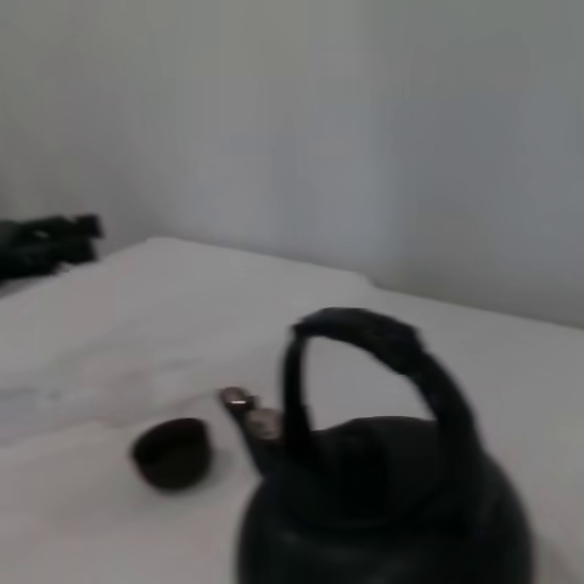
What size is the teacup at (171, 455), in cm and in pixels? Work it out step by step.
Actual span ≈ 4.6 cm
Opposite edges: (164, 423), (180, 489)
Apparent span = √((180 - 164)² + (489 - 423)²) = 68 px
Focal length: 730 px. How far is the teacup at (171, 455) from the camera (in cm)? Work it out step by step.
Depth = focal length · actual span / apparent span = 730 · 4.6 / 68 = 49.4 cm
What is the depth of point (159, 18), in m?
0.863
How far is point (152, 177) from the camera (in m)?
1.034
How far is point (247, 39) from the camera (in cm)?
78.1
